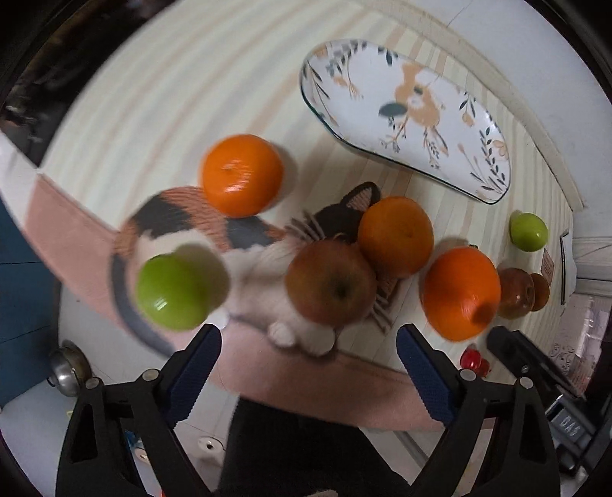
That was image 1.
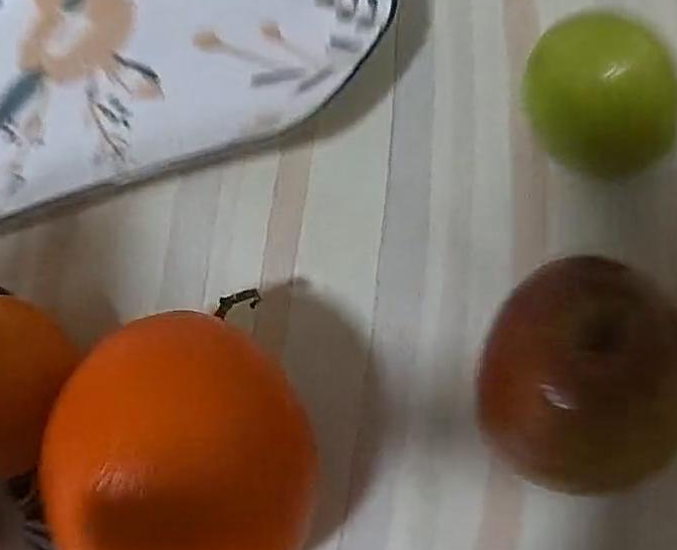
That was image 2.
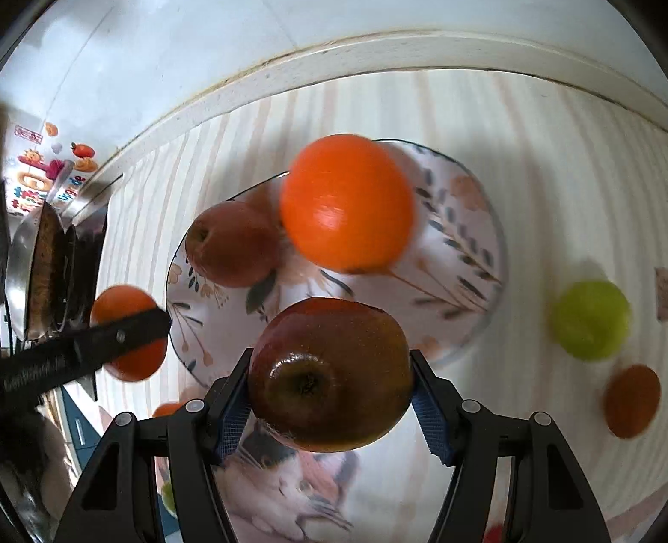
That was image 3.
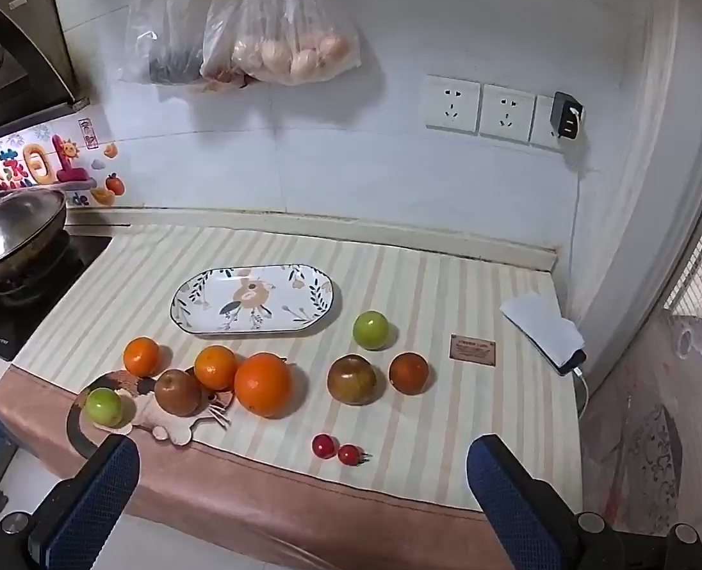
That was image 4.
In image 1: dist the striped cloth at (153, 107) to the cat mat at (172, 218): 0.141 m
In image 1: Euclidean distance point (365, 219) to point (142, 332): 0.242 m
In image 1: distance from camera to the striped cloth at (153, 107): 0.179 m
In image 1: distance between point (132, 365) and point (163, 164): 1.183 m
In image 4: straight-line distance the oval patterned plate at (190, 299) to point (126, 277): 0.198 m
